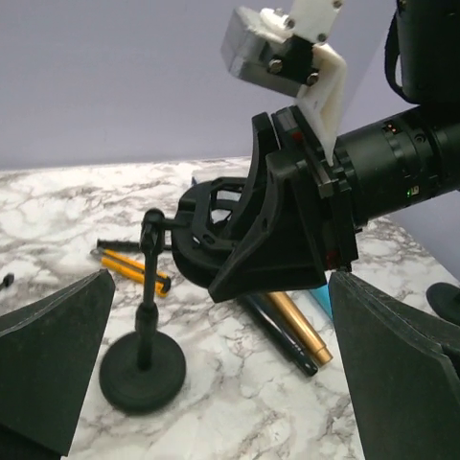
Measured only along the gripper's pointing direction, how far away from the fingertips is the round-base stand at pixel [135, 390]?
~0.066 metres
Estimate how far the round-base stand at pixel [135, 390] sits to the left or right of the gripper tips.
0.121 metres left
